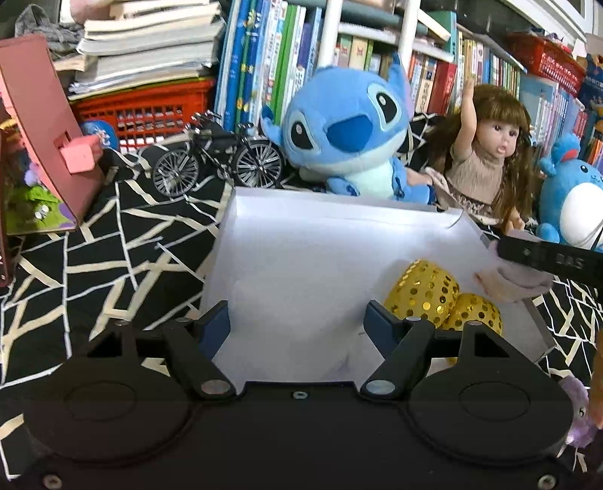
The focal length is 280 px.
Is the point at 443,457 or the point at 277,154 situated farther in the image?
the point at 277,154

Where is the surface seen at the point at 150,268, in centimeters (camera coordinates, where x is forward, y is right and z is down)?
(23.1, -13.5, 2.8)

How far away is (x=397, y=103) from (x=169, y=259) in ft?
0.948

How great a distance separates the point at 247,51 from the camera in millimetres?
307

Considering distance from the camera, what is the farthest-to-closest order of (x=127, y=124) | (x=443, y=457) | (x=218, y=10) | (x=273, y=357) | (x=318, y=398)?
(x=127, y=124) → (x=218, y=10) → (x=273, y=357) → (x=318, y=398) → (x=443, y=457)

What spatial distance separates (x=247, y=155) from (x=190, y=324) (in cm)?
29.4

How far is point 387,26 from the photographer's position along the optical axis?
0.321 meters

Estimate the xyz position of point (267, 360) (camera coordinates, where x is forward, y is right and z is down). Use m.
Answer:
(0.182, -0.022, 0.084)

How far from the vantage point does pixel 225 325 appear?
12.5cm

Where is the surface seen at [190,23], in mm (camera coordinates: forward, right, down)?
(248, -133, -261)

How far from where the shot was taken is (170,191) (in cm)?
33.5

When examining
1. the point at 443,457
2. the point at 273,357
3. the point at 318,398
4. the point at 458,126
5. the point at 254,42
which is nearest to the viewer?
the point at 443,457

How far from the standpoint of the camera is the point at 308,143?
288 mm

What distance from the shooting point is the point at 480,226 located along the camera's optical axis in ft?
1.266

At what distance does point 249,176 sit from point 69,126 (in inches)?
10.41

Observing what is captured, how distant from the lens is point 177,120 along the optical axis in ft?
1.073

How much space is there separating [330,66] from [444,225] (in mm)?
248

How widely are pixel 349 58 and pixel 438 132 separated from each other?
6.99 inches

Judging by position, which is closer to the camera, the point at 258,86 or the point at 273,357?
the point at 273,357

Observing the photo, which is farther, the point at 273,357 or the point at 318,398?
the point at 273,357

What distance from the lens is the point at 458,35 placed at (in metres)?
0.348

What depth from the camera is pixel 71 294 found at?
187 mm

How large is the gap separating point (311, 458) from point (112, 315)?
21.0cm
